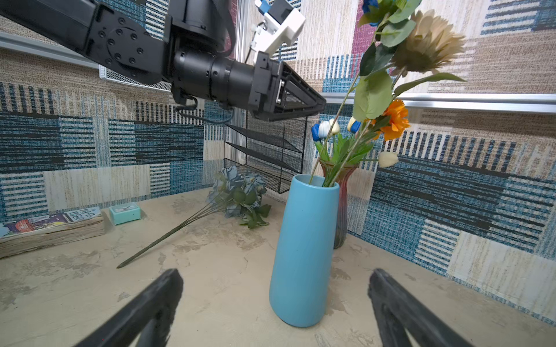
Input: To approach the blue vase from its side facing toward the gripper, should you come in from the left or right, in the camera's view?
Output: left
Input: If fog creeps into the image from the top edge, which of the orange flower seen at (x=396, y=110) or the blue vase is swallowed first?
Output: the orange flower
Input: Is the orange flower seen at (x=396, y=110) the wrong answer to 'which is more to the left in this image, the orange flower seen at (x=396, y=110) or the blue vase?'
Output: yes
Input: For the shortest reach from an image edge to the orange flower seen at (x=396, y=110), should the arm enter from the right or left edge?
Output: right
